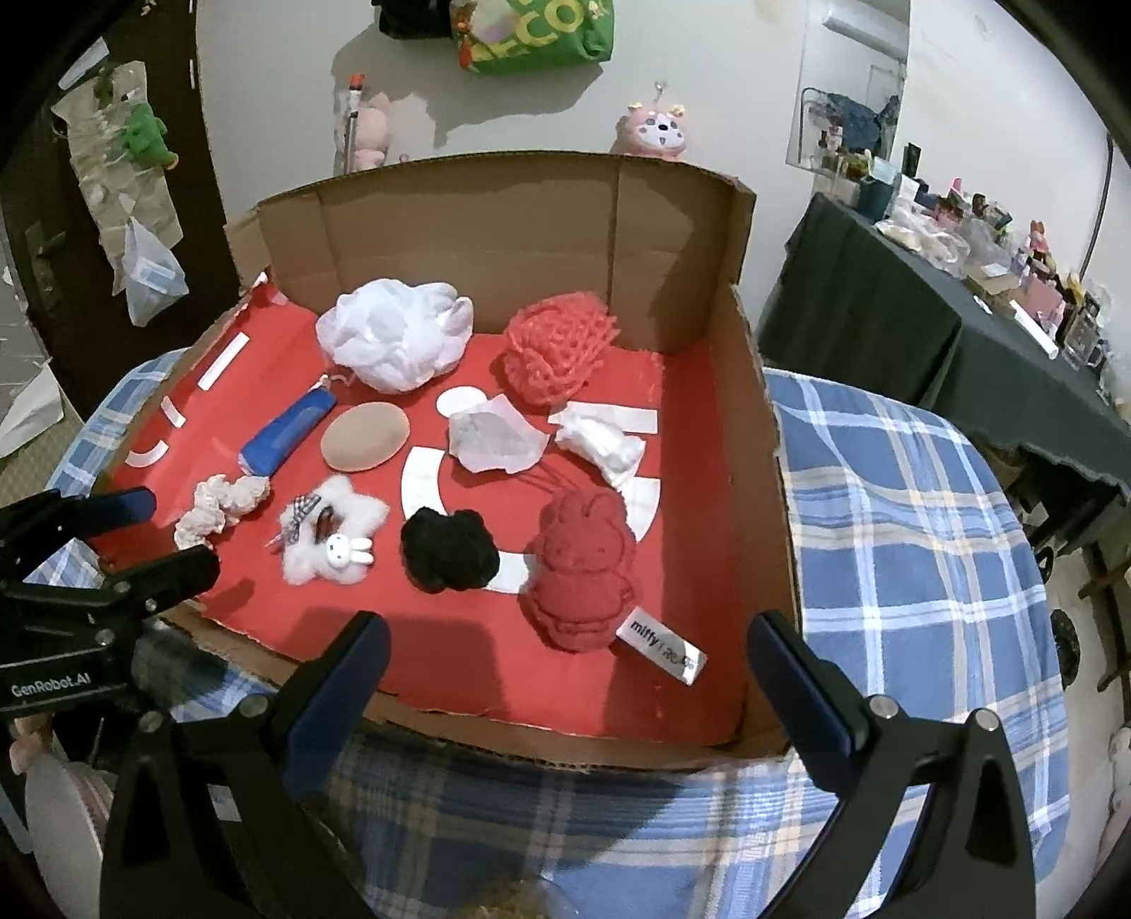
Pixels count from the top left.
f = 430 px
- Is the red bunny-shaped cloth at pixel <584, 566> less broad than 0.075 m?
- yes
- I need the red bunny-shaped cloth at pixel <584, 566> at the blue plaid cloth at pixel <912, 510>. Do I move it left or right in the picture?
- right
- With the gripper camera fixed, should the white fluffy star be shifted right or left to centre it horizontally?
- right
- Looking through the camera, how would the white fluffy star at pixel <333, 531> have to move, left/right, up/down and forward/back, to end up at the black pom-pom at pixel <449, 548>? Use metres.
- 0.066 m right, 0.004 m down and 0.019 m back
